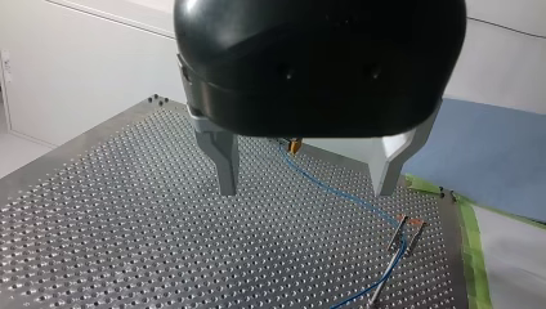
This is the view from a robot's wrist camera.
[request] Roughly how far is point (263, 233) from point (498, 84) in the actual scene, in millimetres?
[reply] Estimated: 1176 millimetres.
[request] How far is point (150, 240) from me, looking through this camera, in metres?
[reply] The depth is 0.607 metres.
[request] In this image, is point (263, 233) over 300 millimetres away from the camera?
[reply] yes
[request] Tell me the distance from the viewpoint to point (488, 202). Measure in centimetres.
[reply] Point (488, 202) sits about 98.3 centimetres away.
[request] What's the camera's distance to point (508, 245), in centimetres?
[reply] That's 82.9 centimetres.
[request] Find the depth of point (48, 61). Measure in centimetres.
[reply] It's about 166.8 centimetres away.
